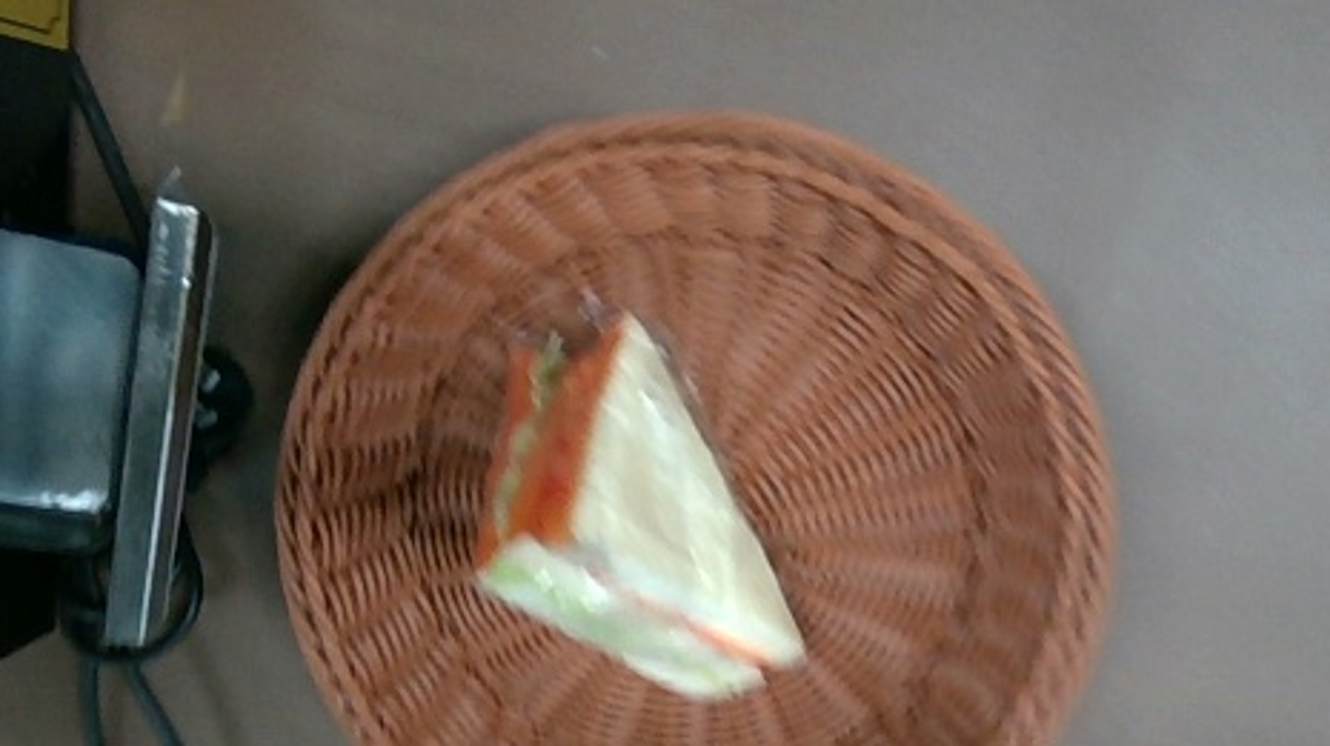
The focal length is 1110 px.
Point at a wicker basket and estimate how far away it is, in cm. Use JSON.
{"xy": [939, 521], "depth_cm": 41.7}
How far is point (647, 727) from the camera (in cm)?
45.2
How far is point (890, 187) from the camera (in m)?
0.35
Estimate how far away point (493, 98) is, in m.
0.40
